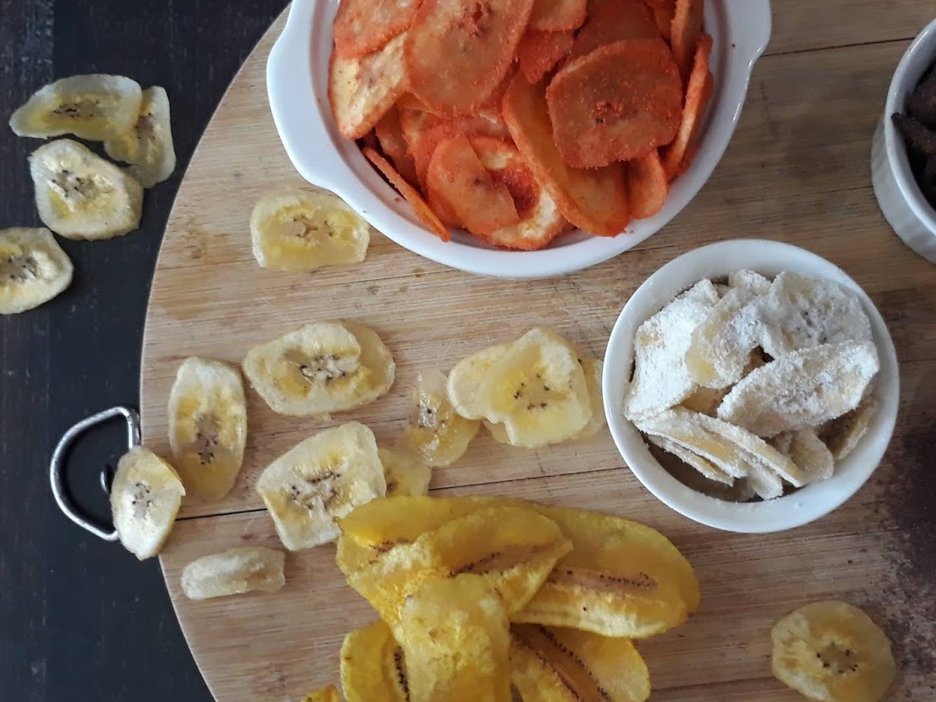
Calculate the distance from the sugar-dusted banana chip @ [802, 389] to the small white bowl @ [913, 198]. Use centimeters.
Answer: roughly 6.4 cm
How far into the scene is the white bowl rim @ [708, 504], counting from the camera (centimeters)?
Answer: roughly 39.9 cm
Report the depth value at the small white bowl @ [913, 198]. Use centimeters.
Answer: roughly 39.7 cm
I'd like to know the distance between the white bowl rim @ [708, 504] and the dried banana slice @ [320, 370]. Use centimeters.
Answer: roughly 12.7 cm
From the point at [341, 540], how far is the point at [823, 61] (centimeters)?
Answer: roughly 20.8 cm
Estimate the distance that separates the point at [725, 301] and the point at [677, 290]. Use centimeters.
Answer: roughly 2.5 cm
Is the dried banana slice @ [320, 370] nearer than 20 cm to the camera or not?
Answer: no
